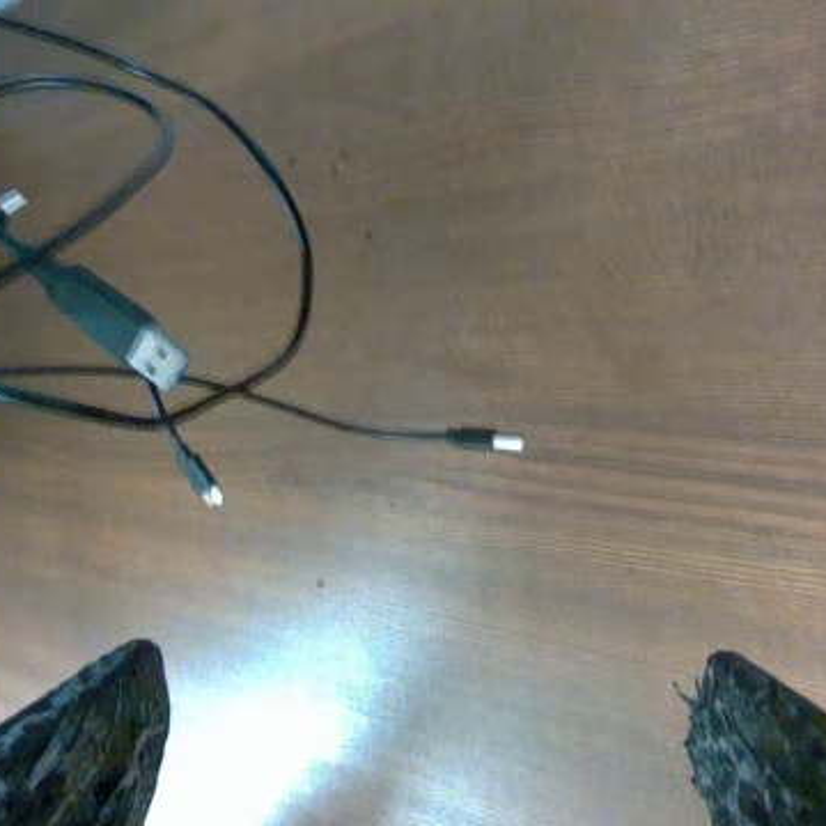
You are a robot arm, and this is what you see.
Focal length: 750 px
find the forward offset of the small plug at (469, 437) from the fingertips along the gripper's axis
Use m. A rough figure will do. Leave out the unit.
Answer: 0.29
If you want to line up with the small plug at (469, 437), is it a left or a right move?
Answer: right
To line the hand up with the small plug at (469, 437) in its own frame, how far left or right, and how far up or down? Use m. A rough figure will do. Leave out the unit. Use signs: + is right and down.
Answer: 0.01, 0.11
